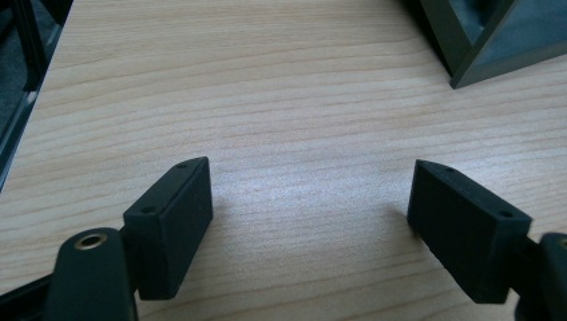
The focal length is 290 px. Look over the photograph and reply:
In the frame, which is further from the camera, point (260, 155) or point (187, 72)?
point (187, 72)

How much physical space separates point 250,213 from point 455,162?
3.36 inches

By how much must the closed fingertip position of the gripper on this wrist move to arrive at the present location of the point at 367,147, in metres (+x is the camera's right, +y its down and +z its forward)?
(0.025, -0.013, 0.008)

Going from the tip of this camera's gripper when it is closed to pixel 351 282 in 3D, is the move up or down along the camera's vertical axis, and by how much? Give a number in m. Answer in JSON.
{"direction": "down", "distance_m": 0.033}

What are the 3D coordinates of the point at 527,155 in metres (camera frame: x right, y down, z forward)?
(0.102, -0.002, 0.120)

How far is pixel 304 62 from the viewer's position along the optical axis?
0.144m

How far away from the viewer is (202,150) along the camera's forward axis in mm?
120

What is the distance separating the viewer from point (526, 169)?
0.117 meters

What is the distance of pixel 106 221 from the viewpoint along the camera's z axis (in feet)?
0.350

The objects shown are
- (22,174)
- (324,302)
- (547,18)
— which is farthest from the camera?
(547,18)

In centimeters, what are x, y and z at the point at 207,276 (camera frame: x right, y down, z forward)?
(-2.6, 3.9, 9.8)

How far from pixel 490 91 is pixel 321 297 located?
123 millimetres

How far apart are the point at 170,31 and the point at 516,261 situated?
17.0 centimetres

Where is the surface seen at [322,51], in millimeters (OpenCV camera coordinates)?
(20, -56, 148)

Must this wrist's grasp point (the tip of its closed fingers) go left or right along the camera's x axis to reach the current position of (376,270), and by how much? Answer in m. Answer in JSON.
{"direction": "right", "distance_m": 0.022}

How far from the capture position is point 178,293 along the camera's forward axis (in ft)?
0.311

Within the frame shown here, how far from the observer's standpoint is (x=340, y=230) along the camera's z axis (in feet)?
0.344

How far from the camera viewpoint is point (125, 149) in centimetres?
11.9

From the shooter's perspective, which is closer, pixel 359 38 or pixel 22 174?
pixel 22 174

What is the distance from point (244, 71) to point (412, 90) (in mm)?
81

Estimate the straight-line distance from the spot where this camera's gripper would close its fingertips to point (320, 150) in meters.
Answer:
0.015

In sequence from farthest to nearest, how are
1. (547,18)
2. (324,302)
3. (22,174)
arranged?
(547,18)
(22,174)
(324,302)

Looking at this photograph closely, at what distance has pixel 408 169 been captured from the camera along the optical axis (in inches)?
4.59

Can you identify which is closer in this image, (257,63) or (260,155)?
(260,155)

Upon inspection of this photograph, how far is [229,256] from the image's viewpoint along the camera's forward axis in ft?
0.330

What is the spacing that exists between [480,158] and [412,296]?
0.213 ft

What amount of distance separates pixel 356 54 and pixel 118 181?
0.407ft
